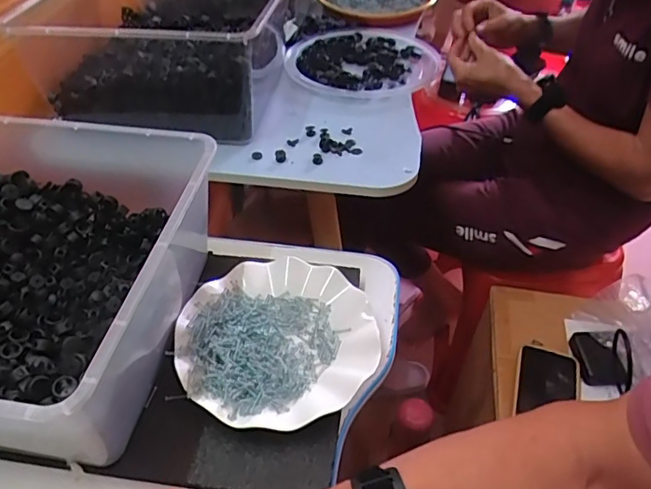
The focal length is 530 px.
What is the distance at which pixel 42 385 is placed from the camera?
1.305 feet

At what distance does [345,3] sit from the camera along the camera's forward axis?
103.1cm

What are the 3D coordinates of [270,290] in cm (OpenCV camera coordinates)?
(-5.7, 4.7, 54.1)

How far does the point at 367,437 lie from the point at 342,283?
0.695 meters

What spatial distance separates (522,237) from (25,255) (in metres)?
0.680

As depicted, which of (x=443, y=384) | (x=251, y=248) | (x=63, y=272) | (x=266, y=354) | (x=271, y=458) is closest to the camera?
(x=271, y=458)

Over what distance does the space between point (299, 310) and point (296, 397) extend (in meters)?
0.100

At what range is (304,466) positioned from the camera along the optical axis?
428 mm

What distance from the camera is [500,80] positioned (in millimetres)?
746

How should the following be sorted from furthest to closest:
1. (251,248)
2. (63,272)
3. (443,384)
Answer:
(443,384) → (251,248) → (63,272)

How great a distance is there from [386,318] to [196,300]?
196 millimetres

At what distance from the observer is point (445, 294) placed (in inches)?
45.64

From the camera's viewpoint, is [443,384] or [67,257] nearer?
[67,257]

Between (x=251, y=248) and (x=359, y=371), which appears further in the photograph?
(x=251, y=248)

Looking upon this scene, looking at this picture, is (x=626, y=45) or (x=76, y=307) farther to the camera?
(x=626, y=45)

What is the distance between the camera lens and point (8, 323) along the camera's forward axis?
1.603ft

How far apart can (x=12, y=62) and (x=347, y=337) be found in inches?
19.79

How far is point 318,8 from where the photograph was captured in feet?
3.439

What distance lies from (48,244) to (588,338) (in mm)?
692

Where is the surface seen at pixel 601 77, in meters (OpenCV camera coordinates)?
(0.370, -0.223, 0.706)

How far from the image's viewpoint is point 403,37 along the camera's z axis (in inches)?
36.26

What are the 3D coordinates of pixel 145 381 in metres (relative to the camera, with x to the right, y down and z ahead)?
(-0.161, 0.122, 0.471)

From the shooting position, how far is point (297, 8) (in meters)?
0.903
